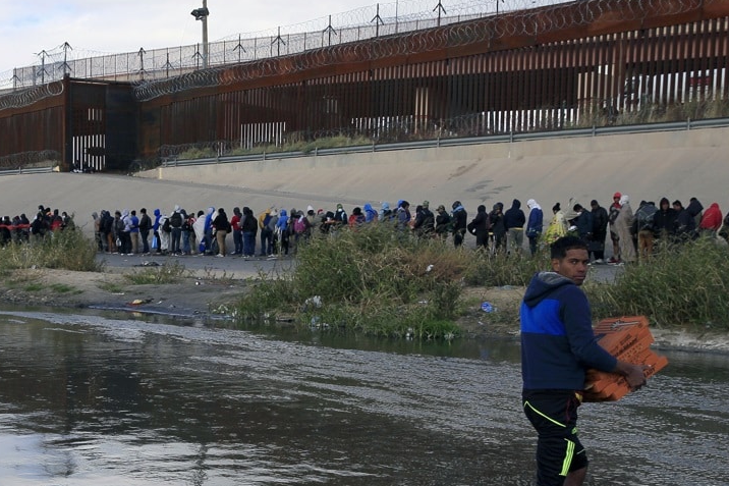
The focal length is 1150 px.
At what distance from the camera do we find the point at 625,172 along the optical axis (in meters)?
29.7

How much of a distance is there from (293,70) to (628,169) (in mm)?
17287

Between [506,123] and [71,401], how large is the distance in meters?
26.4

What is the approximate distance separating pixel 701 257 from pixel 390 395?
683 cm

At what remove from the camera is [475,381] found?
12354 mm

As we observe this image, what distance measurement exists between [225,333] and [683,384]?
783cm

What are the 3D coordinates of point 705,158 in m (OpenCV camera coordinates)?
(8.58, -2.13, 28.85)

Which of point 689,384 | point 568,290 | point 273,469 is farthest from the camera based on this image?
point 689,384

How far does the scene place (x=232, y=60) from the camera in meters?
54.1

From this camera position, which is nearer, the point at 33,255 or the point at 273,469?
the point at 273,469

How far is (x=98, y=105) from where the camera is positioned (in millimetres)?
52099

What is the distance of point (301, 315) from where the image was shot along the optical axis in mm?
19153

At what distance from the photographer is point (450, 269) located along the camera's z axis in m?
18.7

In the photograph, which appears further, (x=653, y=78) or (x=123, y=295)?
(x=653, y=78)

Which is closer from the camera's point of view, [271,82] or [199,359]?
[199,359]

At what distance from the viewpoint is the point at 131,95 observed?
52.3m

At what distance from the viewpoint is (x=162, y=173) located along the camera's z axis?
49148mm

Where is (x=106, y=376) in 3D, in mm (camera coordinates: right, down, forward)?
(-2815, 1456, 12614)

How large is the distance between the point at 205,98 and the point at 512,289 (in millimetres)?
31068

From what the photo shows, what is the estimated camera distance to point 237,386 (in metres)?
11.9

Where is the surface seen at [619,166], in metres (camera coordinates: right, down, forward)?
(6.73, -2.02, 30.27)

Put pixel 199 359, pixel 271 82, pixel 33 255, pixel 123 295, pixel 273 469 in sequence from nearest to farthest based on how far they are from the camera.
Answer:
pixel 273 469 → pixel 199 359 → pixel 123 295 → pixel 33 255 → pixel 271 82

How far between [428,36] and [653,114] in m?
9.66
